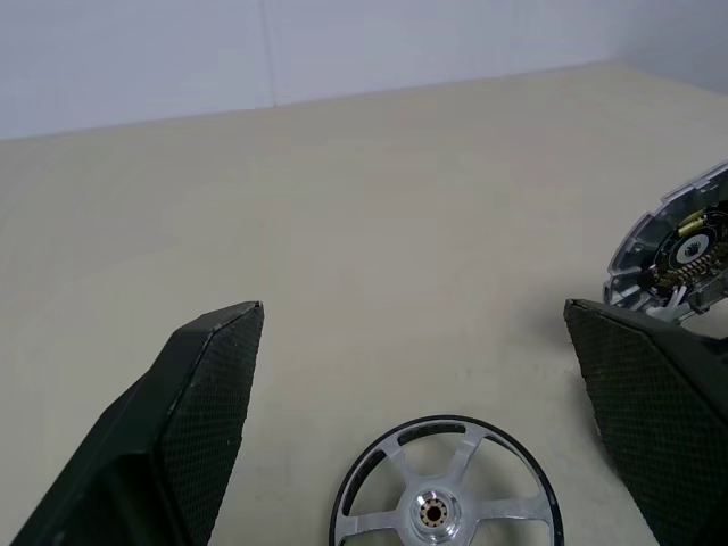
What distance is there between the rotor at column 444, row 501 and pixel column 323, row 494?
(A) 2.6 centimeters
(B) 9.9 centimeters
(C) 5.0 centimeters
C

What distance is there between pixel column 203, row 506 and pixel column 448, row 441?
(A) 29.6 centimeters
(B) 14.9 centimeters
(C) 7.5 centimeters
B

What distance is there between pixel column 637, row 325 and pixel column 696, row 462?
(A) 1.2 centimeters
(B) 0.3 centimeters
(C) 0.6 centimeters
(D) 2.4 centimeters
D

